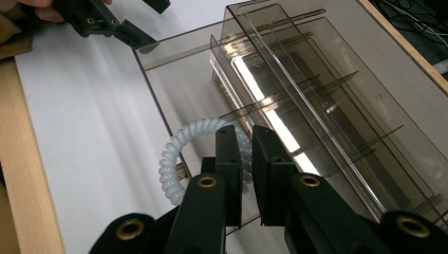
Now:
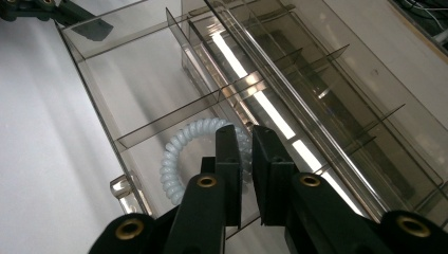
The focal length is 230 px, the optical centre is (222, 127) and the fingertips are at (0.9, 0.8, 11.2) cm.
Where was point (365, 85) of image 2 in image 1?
[370, 106]
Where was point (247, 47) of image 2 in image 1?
[273, 65]
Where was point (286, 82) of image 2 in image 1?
[305, 98]
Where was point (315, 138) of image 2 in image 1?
[327, 146]
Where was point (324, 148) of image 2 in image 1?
[334, 155]
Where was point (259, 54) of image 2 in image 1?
[284, 74]
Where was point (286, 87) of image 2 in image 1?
[304, 102]
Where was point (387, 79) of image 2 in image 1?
[389, 103]
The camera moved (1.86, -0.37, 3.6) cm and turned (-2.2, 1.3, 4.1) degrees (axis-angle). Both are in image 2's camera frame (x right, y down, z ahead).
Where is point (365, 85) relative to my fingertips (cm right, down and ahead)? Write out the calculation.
In image 1: (370, 106)
Lens distortion: small
Without the rotation = (370, 106) rotated by (2.2, -1.3, -4.1) degrees = (361, 87)
Parallax in x = 361 − 365 = -4 px, too small to triangulate
Depth by eye ≈ 21.3 cm
Right of the camera = (x − centre x) × depth ÷ focal length = (365 − 222) × 21.3 ÷ 230 = 13.2 cm
Down from the camera = (y − centre y) × depth ÷ focal length = (85 − 127) × 21.3 ÷ 230 = -3.9 cm
Offset = (right, down, depth) − fingertips = (13.2, -3.9, 21.3) − (0.9, 0.8, 11.2) = (12.3, -4.7, 10.1) cm
If I closed now, would that point be between the fingertips? no
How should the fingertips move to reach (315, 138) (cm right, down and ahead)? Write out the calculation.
In image 1: (327, 146)
Lens distortion: small
Without the rotation = (327, 146) rotated by (2.2, -1.3, -4.1) degrees = (321, 130)
Parallax in y = 130 − 138 = -8 px, too small to triangulate
Depth by eye ≈ 11.6 cm
Right of the camera = (x − centre x) × depth ÷ focal length = (315 − 222) × 11.6 ÷ 230 = 4.7 cm
Down from the camera = (y − centre y) × depth ÷ focal length = (138 − 127) × 11.6 ÷ 230 = 0.6 cm
Offset = (right, down, depth) − fingertips = (4.7, 0.6, 11.6) − (0.9, 0.8, 11.2) = (3.8, -0.2, 0.4) cm
If I closed now, would that point be between the fingertips? maybe
